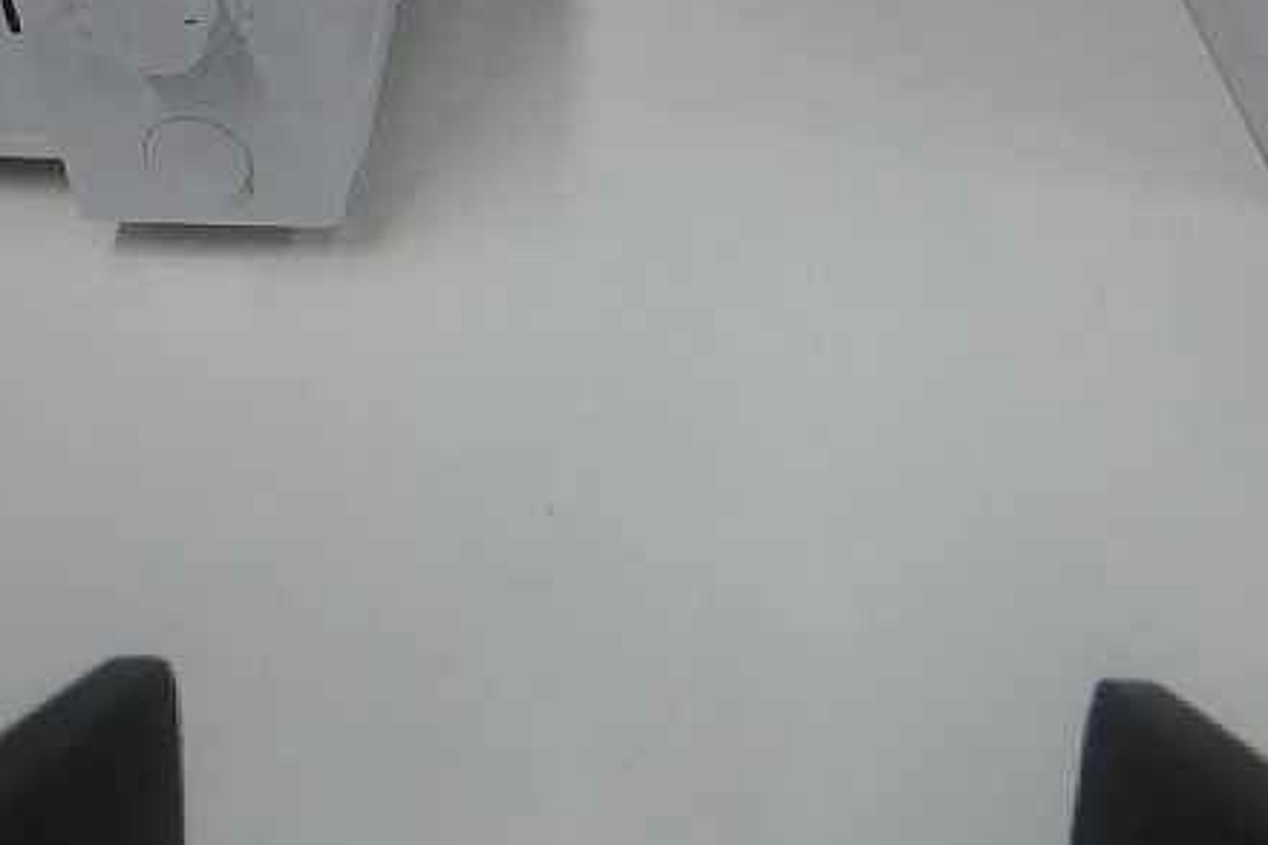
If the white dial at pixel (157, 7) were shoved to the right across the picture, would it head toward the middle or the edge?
The middle
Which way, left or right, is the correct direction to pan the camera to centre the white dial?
Left
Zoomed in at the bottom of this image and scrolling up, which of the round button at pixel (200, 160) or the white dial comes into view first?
The round button
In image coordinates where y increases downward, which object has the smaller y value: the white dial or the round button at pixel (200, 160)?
The white dial
